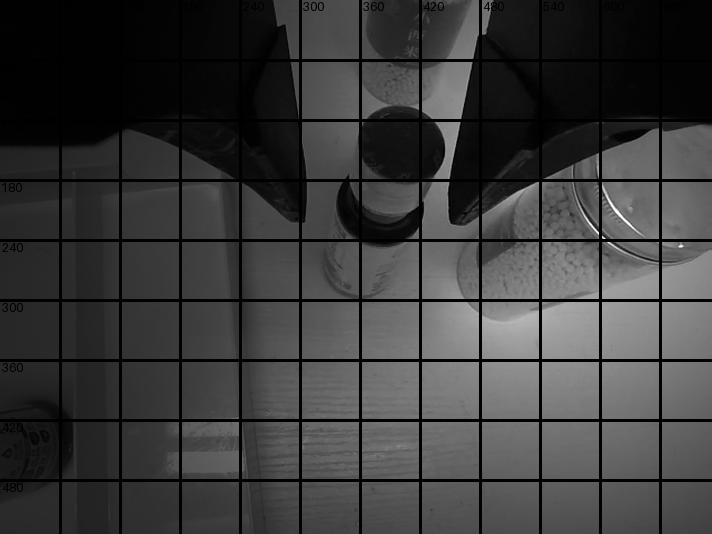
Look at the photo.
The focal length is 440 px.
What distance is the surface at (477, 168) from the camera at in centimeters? 11.3 centimeters
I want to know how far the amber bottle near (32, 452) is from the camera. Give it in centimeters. 20.1 centimeters
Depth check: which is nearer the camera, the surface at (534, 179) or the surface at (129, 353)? The surface at (534, 179)
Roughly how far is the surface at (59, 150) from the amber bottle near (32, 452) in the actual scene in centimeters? 18.5 centimeters
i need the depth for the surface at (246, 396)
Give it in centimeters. 25.0 centimeters
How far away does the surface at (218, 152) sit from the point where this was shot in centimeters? 8.5 centimeters
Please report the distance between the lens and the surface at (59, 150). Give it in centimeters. 28.0 centimeters
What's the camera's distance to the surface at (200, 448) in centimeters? 24.0 centimeters
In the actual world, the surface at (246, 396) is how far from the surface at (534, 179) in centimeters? 20.6 centimeters
